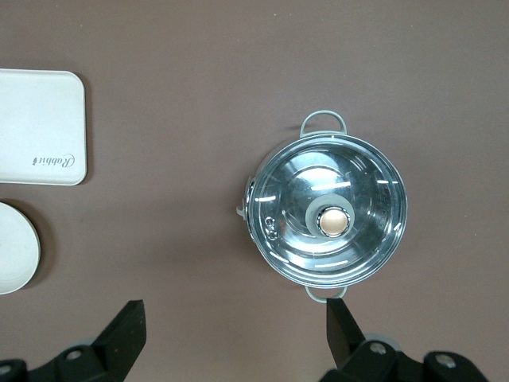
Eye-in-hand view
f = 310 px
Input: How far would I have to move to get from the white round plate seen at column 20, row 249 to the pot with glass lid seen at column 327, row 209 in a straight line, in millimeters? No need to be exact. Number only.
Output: 627
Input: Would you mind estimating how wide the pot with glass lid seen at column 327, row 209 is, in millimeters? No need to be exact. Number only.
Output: 244
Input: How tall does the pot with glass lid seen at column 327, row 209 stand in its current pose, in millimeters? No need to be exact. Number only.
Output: 179
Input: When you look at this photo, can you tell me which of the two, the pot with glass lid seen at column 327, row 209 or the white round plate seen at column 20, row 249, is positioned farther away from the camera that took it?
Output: white round plate
